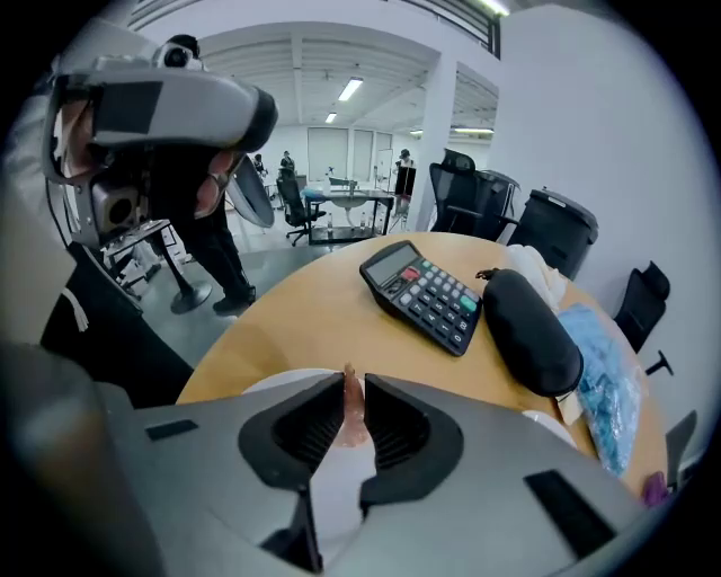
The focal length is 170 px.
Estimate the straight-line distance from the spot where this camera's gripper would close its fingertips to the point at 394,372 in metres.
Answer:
0.058

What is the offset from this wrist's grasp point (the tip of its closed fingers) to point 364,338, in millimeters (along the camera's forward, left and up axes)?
(62, -14, 4)

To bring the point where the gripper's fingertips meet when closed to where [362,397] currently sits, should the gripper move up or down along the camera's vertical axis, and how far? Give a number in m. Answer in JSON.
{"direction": "down", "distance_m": 0.020}

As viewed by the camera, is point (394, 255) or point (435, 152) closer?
point (394, 255)

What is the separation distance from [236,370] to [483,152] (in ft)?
14.062

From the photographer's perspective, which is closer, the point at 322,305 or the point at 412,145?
the point at 322,305

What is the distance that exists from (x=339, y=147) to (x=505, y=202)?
4.687 meters

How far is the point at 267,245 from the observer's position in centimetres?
207.2

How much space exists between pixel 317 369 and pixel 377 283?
0.348 feet

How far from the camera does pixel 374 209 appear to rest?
2099 millimetres

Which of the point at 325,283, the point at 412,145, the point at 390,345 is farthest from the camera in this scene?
the point at 412,145

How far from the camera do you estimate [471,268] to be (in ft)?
0.958

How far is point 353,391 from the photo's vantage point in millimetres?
105

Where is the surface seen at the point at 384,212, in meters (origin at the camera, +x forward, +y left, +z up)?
(2.067, -0.351, 1.010)

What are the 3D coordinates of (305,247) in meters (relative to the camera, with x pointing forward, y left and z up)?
(1.995, 0.634, 0.526)

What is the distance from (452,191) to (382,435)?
4.956ft

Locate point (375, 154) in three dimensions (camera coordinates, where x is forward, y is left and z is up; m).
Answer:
(4.157, -0.527, 3.944)

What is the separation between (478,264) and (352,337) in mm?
312

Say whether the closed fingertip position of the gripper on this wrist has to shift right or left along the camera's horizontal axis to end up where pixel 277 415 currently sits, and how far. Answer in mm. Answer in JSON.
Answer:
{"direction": "left", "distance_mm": 26}

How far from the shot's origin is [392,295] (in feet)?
0.589

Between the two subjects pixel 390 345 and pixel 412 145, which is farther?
pixel 412 145

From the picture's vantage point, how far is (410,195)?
7.464 ft

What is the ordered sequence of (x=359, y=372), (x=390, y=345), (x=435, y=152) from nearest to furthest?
(x=359, y=372), (x=390, y=345), (x=435, y=152)

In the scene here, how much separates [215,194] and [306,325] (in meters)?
0.142

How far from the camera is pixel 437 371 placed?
143 mm

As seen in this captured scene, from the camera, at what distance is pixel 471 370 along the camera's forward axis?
5.60 inches

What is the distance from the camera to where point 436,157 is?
1.502 m
